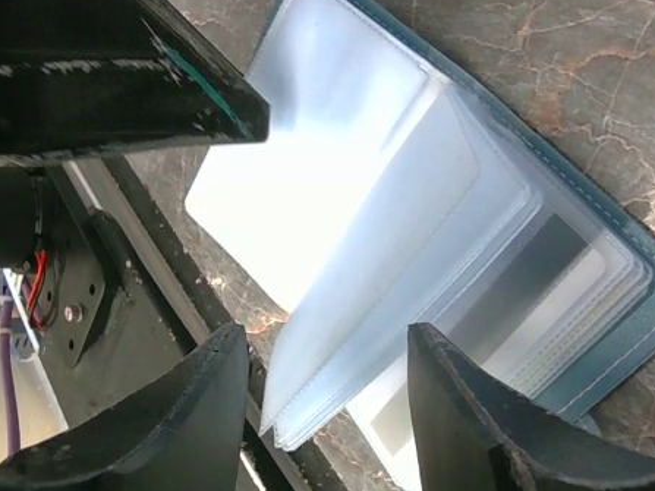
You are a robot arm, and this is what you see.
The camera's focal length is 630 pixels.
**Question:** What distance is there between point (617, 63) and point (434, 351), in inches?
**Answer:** 3.5 in

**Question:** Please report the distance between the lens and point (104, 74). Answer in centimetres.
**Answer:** 16.9 cm

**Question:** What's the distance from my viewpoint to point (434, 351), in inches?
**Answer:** 4.7 in

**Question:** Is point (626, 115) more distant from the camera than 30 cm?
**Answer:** no

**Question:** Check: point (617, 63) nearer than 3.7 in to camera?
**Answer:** no

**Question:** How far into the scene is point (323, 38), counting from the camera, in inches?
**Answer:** 8.0 in

